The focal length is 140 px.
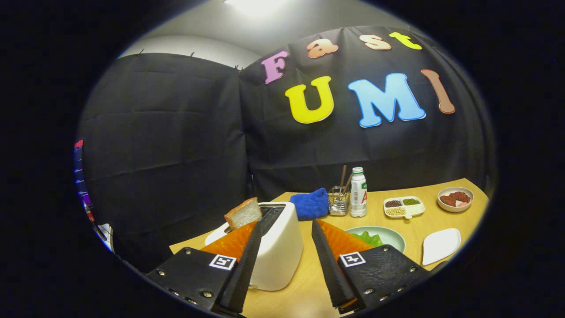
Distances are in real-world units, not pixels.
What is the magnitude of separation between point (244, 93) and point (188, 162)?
0.793 m

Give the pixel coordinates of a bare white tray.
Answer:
[441,245]

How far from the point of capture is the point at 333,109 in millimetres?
700

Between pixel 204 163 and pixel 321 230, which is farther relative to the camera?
pixel 204 163

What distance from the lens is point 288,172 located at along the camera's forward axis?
0.932 metres

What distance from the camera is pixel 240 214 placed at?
0.732ft

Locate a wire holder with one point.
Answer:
(339, 202)

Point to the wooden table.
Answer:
(304, 287)

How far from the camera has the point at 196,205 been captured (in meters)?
0.762

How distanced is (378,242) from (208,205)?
37.49 inches

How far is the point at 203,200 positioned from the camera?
2.645 feet

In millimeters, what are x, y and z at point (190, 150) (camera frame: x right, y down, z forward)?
(-611, -103, 761)

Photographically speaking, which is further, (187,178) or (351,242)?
(187,178)

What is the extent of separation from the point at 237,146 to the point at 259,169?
10.62 inches

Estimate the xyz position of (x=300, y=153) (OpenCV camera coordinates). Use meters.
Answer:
(0.082, -0.076, 0.859)

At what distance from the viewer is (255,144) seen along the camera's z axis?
3.485 ft

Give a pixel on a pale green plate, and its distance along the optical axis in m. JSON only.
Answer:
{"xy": [395, 237], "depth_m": 0.239}

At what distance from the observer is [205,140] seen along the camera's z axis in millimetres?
853

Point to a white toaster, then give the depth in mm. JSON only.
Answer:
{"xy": [280, 251], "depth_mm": 188}

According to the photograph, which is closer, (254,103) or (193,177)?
(193,177)

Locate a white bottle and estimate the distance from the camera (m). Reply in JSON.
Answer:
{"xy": [358, 192], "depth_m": 0.434}

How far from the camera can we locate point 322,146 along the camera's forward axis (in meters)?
0.773

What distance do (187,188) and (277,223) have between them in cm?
78.1
